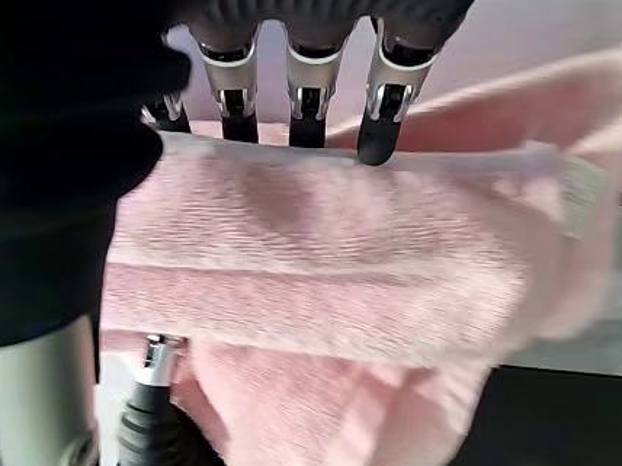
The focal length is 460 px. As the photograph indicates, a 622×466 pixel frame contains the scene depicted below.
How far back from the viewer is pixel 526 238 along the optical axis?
174mm

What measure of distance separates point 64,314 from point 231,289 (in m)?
0.106

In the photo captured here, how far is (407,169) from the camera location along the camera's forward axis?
164mm

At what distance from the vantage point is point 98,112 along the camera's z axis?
5.2cm

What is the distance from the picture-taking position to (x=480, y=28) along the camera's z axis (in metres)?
0.232

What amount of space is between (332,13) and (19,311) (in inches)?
2.86

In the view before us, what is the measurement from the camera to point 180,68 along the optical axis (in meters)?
0.066

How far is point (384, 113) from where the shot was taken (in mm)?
148

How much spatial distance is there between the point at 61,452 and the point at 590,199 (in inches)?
9.00

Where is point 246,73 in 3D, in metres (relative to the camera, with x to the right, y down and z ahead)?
(-0.021, -0.051, 0.148)

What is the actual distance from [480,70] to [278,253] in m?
0.163

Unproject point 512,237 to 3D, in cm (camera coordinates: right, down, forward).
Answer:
(6.9, 0.2, 16.8)

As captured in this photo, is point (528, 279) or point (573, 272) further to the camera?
point (573, 272)

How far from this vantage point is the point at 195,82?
20.6cm

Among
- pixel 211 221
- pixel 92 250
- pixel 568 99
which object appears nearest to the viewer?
pixel 92 250

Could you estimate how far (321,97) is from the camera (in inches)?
6.26

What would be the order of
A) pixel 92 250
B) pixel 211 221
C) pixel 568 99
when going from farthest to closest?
pixel 568 99, pixel 211 221, pixel 92 250

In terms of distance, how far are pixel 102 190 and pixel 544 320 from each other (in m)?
0.212

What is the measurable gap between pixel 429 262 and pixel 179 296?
8.9 centimetres

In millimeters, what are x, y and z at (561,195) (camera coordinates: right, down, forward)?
(101, -15, 200)

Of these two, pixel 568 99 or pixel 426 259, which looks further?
pixel 568 99

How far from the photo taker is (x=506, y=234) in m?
0.167

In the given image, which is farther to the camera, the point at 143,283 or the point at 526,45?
the point at 526,45
